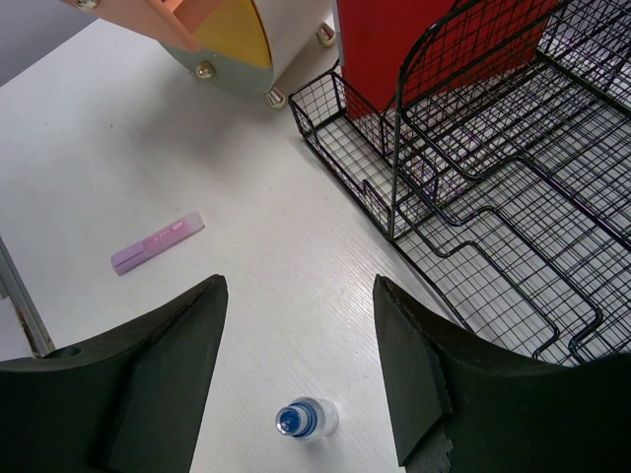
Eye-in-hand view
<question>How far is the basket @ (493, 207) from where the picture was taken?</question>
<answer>0.401 m</answer>
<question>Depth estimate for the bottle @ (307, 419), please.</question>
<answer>0.257 m</answer>
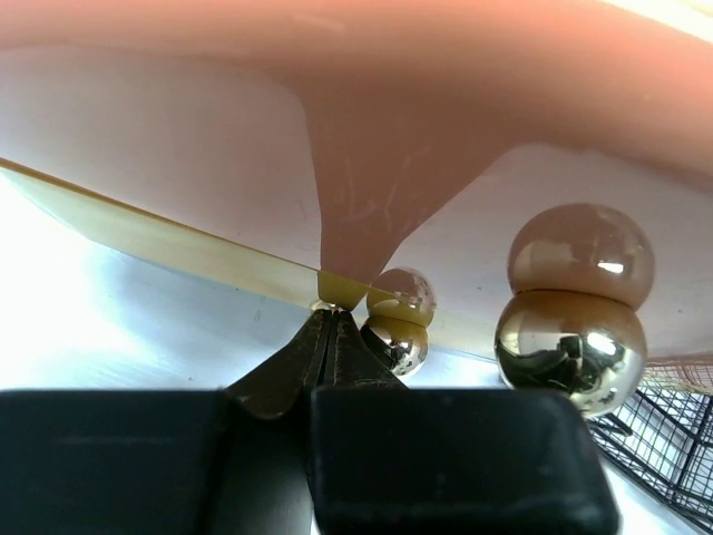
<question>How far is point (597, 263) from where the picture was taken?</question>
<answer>0.068 m</answer>
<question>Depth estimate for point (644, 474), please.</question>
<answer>0.338 m</answer>
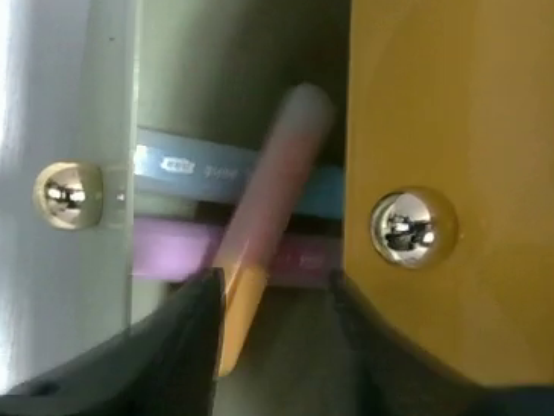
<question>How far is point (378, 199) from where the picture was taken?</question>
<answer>0.173 m</answer>
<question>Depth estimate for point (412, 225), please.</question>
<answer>0.151 m</answer>
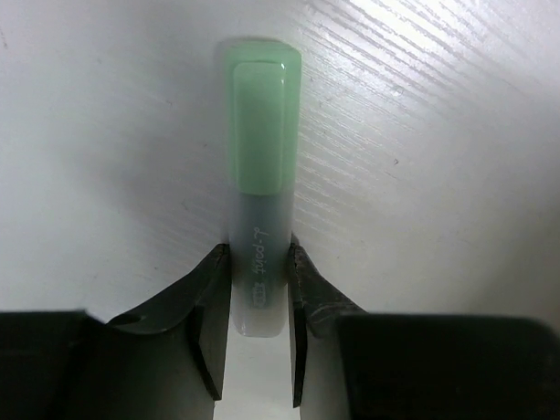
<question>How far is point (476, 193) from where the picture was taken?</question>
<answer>0.137 m</answer>
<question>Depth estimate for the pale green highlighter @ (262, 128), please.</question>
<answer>0.113 m</answer>
